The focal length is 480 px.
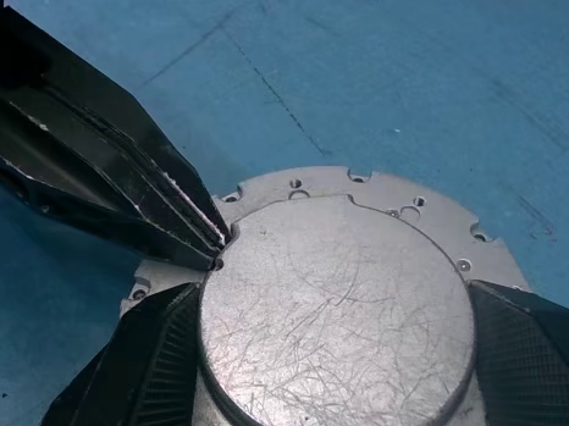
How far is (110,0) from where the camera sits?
0.23 meters

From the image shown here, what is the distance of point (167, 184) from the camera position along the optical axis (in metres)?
0.10

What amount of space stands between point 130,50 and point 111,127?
12.7 cm

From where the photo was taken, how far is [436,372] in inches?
3.34

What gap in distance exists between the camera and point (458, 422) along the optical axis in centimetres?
8.4

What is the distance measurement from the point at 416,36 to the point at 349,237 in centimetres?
15.9

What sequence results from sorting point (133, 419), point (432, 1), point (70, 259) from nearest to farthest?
point (133, 419) → point (70, 259) → point (432, 1)

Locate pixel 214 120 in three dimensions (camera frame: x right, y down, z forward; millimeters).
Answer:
(-27, -36, 189)

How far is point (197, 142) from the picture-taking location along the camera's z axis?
0.597ft

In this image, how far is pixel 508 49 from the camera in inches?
8.88

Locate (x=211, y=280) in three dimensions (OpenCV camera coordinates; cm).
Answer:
(-1.5, 1.4, 9.7)

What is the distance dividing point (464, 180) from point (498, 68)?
71 millimetres

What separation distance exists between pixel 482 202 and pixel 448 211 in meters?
0.06

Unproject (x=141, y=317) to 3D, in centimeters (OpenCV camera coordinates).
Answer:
(-2.4, 1.8, 8.0)

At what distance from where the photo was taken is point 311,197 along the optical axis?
11.1 centimetres

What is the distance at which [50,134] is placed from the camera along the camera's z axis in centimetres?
9.3

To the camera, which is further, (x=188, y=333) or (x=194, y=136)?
(x=194, y=136)

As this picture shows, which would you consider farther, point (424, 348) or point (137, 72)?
point (137, 72)

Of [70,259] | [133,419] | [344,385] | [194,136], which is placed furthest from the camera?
[194,136]

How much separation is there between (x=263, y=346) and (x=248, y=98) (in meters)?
0.13

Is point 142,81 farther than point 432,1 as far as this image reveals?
No

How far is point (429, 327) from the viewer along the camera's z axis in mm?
90

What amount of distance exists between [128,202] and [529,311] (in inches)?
2.97
